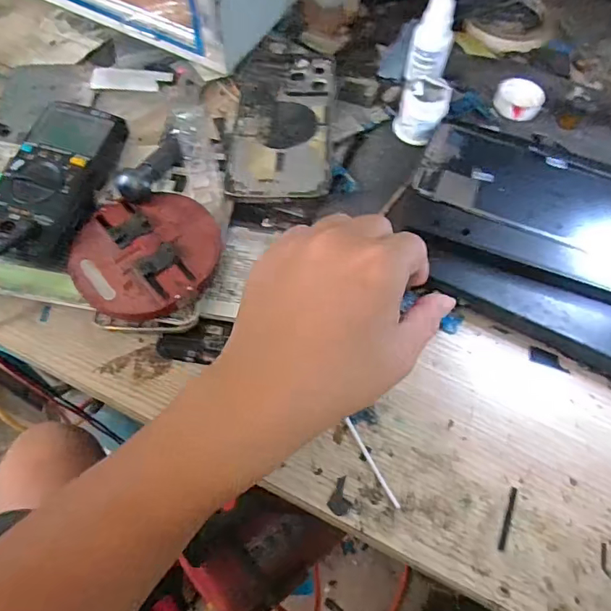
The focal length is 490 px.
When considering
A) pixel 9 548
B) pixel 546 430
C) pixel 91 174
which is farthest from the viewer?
pixel 91 174

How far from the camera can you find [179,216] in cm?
33.3

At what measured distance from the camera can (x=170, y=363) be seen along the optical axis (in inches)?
12.63

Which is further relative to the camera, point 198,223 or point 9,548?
point 198,223

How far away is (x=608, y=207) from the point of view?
337 mm

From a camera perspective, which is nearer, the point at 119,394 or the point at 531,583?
the point at 531,583

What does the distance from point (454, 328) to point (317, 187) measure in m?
0.14

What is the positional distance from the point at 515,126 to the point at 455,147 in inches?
2.60

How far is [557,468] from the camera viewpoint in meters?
0.30

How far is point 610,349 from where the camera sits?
0.31 m

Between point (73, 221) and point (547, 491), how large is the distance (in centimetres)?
34.5

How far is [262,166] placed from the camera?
36.7cm

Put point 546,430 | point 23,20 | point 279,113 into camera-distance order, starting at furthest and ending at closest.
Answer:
1. point 23,20
2. point 279,113
3. point 546,430

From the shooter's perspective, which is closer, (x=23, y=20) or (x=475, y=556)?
(x=475, y=556)

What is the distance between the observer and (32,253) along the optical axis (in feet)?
1.03

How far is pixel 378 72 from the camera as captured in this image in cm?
44.1

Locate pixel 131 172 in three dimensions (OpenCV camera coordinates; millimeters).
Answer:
(-117, -89, 330)

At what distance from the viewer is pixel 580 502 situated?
0.29 meters

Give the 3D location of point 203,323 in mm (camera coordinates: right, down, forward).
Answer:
(-67, 12, 324)

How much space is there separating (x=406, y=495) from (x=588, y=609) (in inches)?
4.32

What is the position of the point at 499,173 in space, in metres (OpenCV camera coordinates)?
(0.138, -0.094, 0.351)

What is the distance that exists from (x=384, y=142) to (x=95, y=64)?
0.27 meters

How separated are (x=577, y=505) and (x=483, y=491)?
0.06 m
